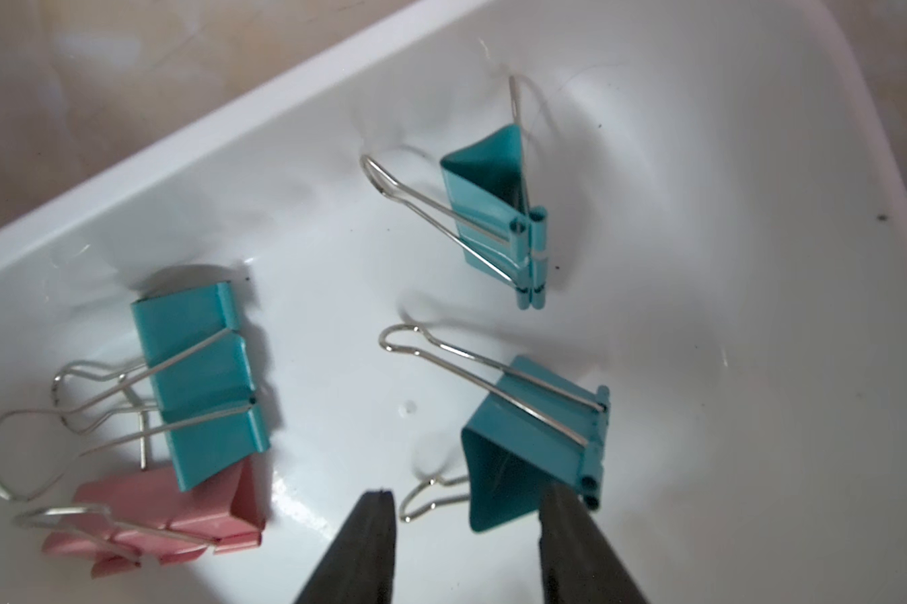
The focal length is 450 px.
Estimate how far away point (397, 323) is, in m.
0.151
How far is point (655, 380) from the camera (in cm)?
16.1
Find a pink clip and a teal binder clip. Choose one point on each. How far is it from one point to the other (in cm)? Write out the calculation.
Pink clip: at (132, 511), depth ≈ 13.4 cm
Teal binder clip: at (535, 427), depth ≈ 11.6 cm
Gap across the image ≈ 12.1 cm
Depth gap = 13.4 - 11.6 = 1.8 cm
Straight-line distance = sqrt(gap across the image^2 + depth gap^2) = sqrt(12.1^2 + 1.8^2) = 12.2 cm
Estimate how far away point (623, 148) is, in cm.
15.0
